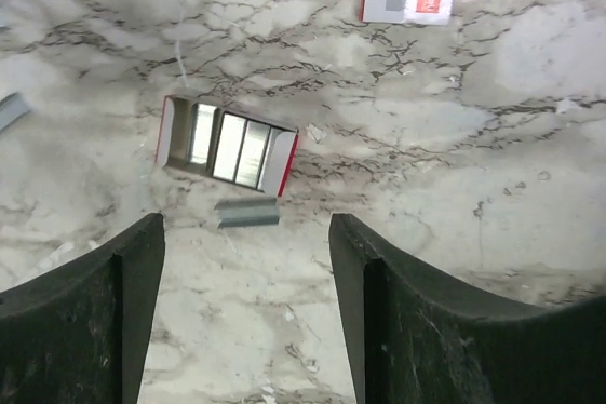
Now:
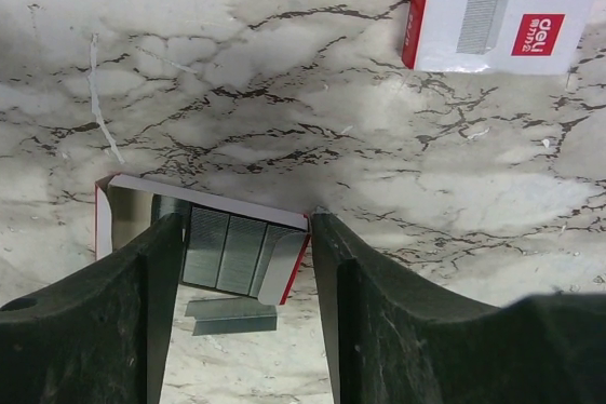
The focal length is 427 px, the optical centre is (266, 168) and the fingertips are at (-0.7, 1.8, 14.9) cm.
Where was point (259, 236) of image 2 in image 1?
[265, 135]
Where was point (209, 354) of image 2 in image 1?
[226, 258]
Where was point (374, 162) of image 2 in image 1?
[345, 90]
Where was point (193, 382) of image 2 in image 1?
[212, 288]
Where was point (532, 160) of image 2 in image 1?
[445, 91]
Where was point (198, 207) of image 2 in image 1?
[227, 114]
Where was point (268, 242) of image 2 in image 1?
[271, 141]
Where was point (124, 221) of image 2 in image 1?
[179, 127]
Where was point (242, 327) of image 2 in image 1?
[253, 227]
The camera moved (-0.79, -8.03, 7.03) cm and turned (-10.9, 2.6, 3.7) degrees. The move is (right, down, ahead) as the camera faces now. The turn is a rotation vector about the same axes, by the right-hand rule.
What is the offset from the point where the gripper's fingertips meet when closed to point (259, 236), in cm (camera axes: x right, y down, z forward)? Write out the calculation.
In image 1: (265, 135)
Lens distortion: small
Without the rotation = (265, 135) rotated by (10.9, -2.6, -3.7) degrees = (240, 52)
Shift in y = 52 - 236 = -184 px
Pixels from centre = 52 - 168 = -116 px
Depth = (focal length · move down - pixels from centre · move ahead) / shift = (427 · (-8.03) - (-116) · 7.03) / (-184) = (-3428.81 - (-815.48)) / (-184) = -2613.33 / (-184) = 14.2 cm
Right of the camera = (x - centre x) · depth / focal length = (259 - 266) · 14.2 / 427 = -0.2 cm
Down from the camera = (y - centre y) · depth / focal length = (236 - 168) · 14.2 / 427 = 2.3 cm
From the fingertips = (right, down, depth) - fingertips = (-0.2, 2.3, 14.2) - (-0.7, 1.8, 14.9) = (0.5, 0.5, -0.7) cm
Is that point where the fingertips would close? yes
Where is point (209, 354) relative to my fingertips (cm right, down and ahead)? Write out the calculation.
In image 1: (226, 258)
Lens distortion: small
Without the rotation = (226, 258) rotated by (10.9, -2.6, -3.7) degrees = (211, 179)
Shift in y = 179 - 354 = -175 px
Pixels from centre = 179 - 168 = 11 px
Depth = (focal length · move down - pixels from centre · move ahead) / shift = (427 · (-8.03) - 11 · 7.03) / (-175) = (-3428.81 - 77.33) / (-175) = -3506.14 / (-175) = 20.0 cm
Right of the camera = (x - centre x) · depth / focal length = (209 - 266) · 20.0 / 427 = -2.7 cm
Down from the camera = (y - centre y) · depth / focal length = (354 - 168) · 20.0 / 427 = 8.7 cm
From the fingertips = (right, down, depth) - fingertips = (-2.7, 8.7, 20.0) - (-0.7, 1.8, 14.9) = (-2.0, 6.9, 5.1) cm
Is that point where the fingertips would close? no
